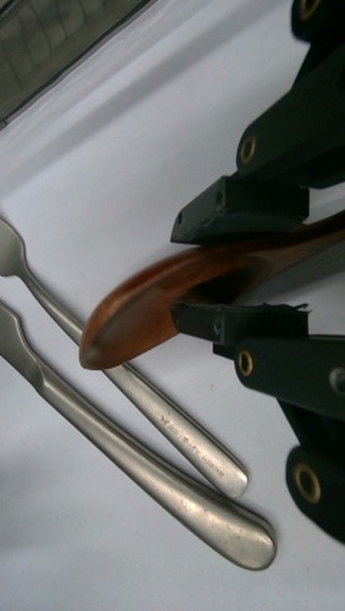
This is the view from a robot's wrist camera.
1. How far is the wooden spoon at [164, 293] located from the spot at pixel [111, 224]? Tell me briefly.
Around 0.060 meters.
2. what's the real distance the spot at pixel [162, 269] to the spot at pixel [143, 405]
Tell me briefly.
About 0.065 meters.
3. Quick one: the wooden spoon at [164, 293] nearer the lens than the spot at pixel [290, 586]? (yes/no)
Yes.
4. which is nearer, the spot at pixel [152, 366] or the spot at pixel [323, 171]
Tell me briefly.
The nearer one is the spot at pixel [323, 171].
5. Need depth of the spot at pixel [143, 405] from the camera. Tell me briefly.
That's 0.122 meters.
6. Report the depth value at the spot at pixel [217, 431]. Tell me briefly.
It's 0.114 meters away.
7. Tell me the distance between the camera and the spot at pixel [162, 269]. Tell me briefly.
Somewhere near 0.079 meters.
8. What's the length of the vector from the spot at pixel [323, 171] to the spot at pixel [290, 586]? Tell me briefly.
It comes to 0.130 meters.
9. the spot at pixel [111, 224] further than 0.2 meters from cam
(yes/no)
No.
